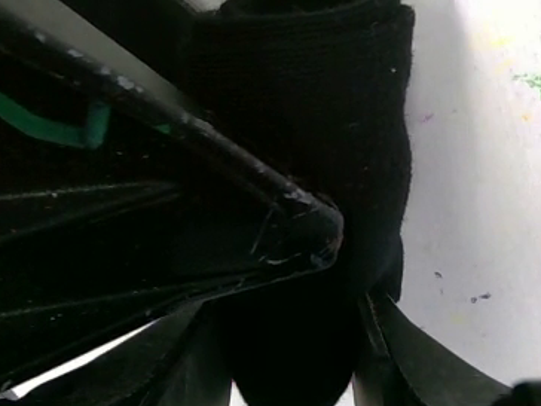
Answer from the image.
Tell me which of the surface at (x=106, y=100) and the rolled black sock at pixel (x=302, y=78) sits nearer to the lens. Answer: The surface at (x=106, y=100) is closest.
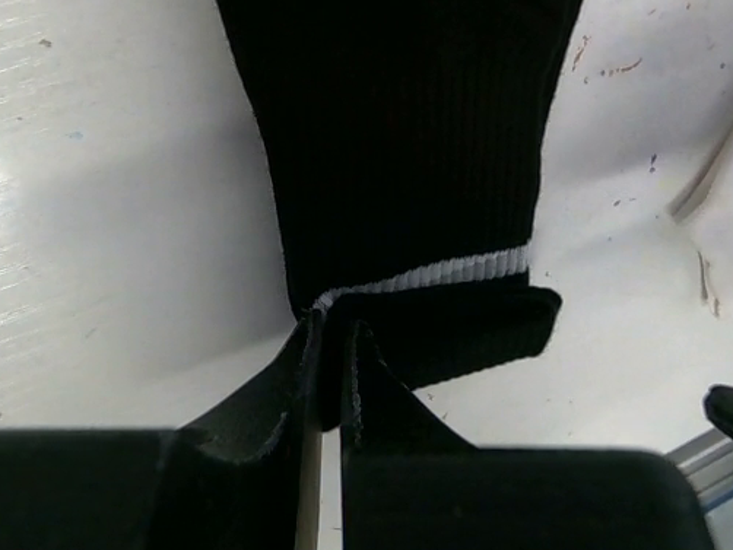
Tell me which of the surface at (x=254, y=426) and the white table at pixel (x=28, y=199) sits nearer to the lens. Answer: The surface at (x=254, y=426) is closest.
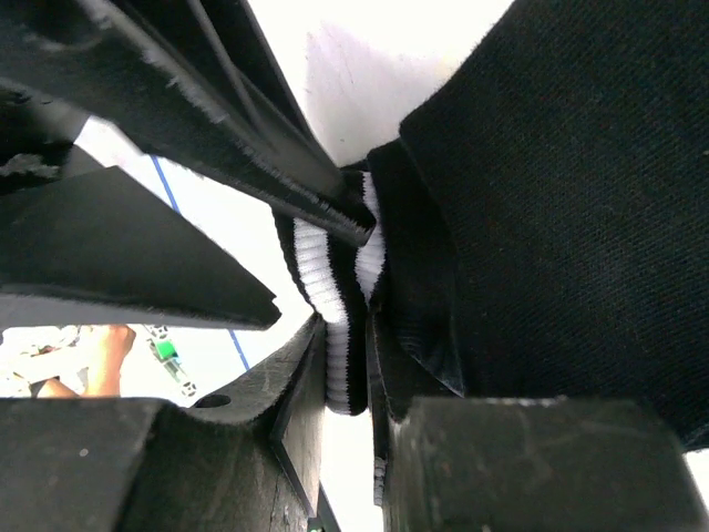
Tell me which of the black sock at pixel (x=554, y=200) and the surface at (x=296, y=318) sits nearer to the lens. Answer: The black sock at pixel (x=554, y=200) is closest.
